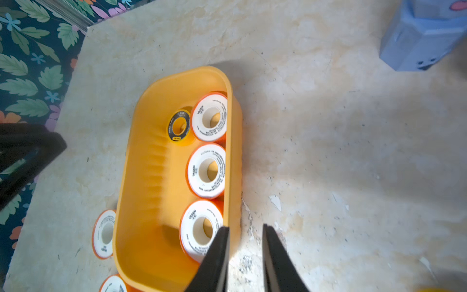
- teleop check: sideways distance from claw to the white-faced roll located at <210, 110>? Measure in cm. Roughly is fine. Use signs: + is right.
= -5
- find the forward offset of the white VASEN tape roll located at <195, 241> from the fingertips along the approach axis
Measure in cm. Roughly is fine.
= 7
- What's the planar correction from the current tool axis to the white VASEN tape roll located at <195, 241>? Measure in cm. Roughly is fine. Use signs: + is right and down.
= [-6, 11]
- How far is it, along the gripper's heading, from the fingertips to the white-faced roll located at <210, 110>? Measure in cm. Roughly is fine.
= 18
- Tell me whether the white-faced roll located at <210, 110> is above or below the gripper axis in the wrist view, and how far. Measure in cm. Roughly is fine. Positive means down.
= -2
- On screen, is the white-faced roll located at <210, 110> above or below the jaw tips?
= above
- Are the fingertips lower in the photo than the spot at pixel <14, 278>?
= no
